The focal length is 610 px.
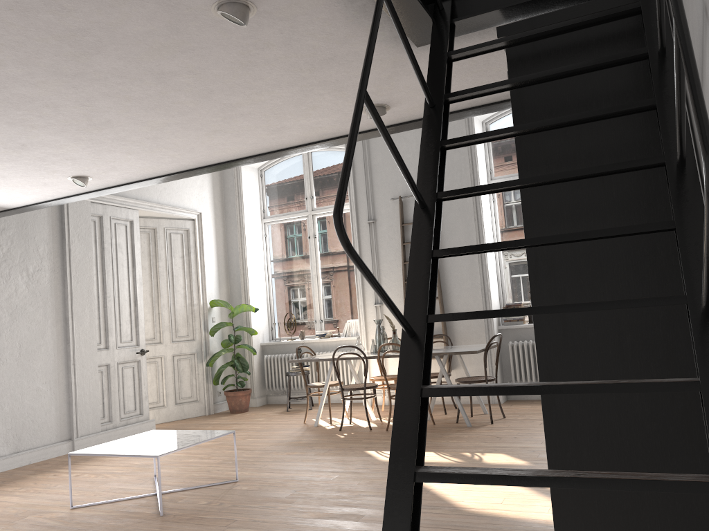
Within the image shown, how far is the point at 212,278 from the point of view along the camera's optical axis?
9.14 m

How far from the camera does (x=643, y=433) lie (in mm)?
2316

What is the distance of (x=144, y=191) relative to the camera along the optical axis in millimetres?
8041

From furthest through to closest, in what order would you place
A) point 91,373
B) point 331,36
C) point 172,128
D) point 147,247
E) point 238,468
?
1. point 147,247
2. point 91,373
3. point 238,468
4. point 172,128
5. point 331,36

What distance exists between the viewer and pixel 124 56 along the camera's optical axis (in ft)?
9.16

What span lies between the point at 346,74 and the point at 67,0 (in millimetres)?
1368

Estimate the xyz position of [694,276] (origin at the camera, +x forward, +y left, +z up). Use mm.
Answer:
(1646, -912, -16)

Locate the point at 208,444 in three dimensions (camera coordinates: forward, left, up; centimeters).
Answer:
(643, 153, -183)

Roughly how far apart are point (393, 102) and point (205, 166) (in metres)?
1.77

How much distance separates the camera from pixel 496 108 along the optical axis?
390 cm

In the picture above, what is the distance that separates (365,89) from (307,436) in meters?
5.25

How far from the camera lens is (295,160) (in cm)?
965

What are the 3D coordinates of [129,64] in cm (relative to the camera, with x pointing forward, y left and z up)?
(288, 106, 97)

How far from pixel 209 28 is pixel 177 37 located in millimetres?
162

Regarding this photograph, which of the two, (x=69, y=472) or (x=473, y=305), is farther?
(x=473, y=305)

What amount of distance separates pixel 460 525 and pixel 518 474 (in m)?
2.04

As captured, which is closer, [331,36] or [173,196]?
[331,36]

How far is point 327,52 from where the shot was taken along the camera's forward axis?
292cm

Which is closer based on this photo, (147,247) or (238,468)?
(238,468)

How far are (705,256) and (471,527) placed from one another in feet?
8.07

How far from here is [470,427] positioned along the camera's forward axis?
624 centimetres

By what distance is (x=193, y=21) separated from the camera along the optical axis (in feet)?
8.28

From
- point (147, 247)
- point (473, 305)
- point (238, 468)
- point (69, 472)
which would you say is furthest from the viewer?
point (147, 247)
